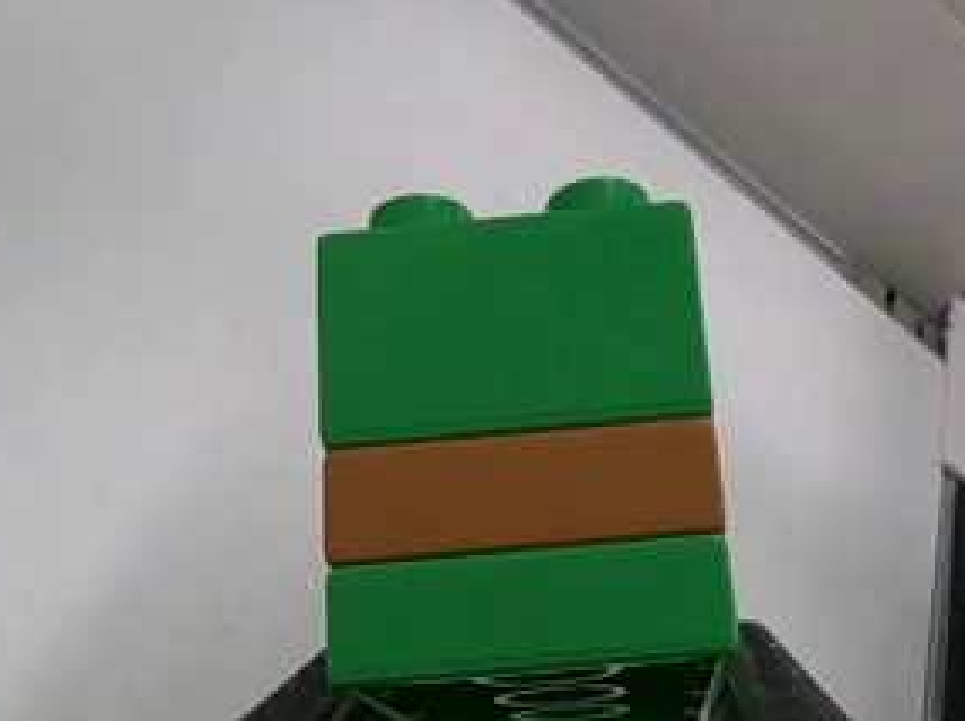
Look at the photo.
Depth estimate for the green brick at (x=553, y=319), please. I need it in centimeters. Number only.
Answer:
10.6
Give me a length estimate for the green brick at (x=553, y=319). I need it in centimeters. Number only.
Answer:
3.1
